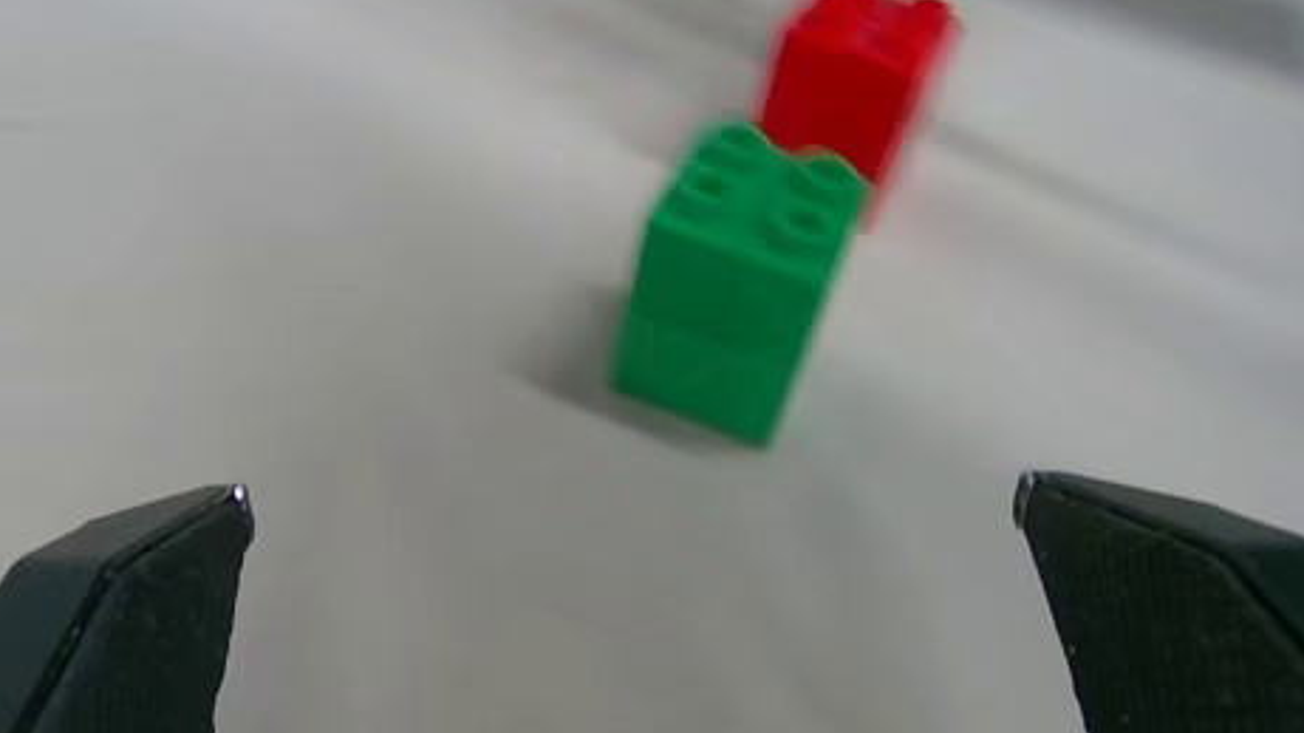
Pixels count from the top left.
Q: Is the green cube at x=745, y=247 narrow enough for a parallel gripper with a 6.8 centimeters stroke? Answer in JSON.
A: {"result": true}
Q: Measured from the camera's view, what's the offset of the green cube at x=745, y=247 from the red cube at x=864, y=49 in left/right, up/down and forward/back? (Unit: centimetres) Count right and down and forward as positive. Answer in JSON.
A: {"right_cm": -2.9, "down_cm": 4.4, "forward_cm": -3.6}
